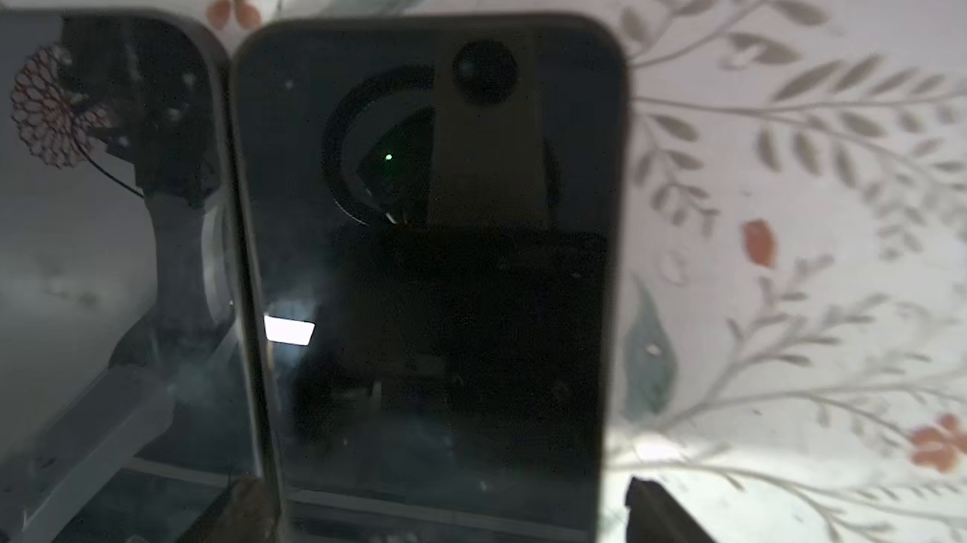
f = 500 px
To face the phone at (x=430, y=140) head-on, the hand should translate 0.00 metres to the left and 0.06 metres up.
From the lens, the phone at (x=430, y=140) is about 0.09 metres away.
